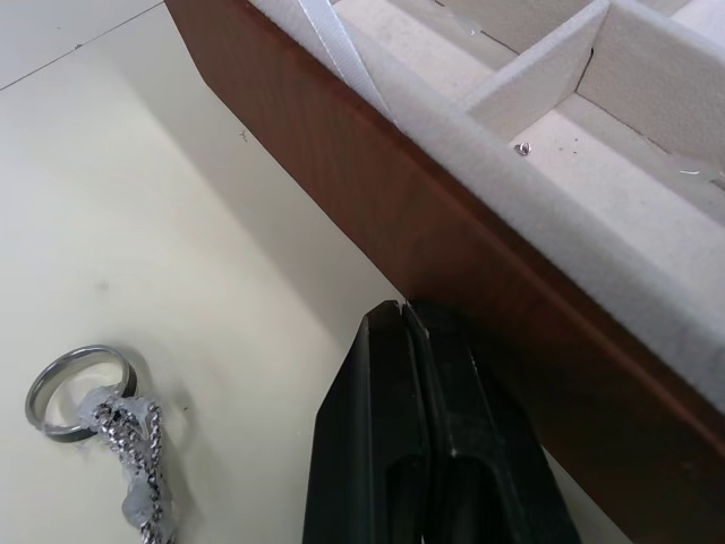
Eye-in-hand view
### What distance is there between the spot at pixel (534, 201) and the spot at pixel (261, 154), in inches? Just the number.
3.7

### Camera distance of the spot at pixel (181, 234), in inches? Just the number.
4.7

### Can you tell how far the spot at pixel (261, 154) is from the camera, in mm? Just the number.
130

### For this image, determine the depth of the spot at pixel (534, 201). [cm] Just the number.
5.7

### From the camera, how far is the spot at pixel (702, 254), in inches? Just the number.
4.1

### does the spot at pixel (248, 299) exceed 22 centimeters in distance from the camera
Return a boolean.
false

